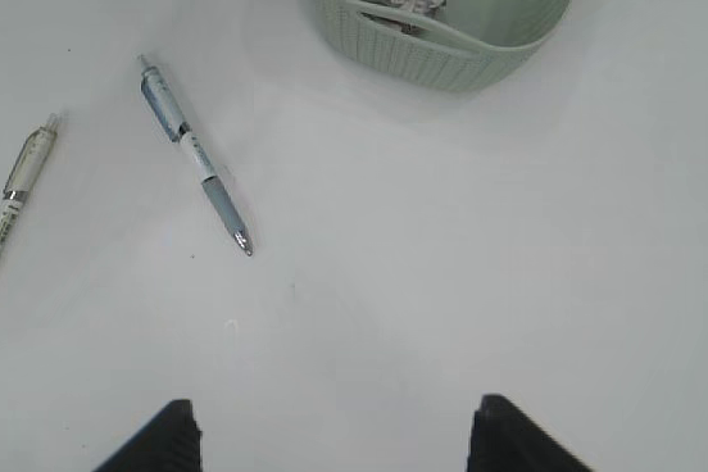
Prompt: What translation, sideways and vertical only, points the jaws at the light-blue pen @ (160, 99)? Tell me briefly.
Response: Roughly 10.5 centimeters left and 1.2 centimeters up.

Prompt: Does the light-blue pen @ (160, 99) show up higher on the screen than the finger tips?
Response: Yes.

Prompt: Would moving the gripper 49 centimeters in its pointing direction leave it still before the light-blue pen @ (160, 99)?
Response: no

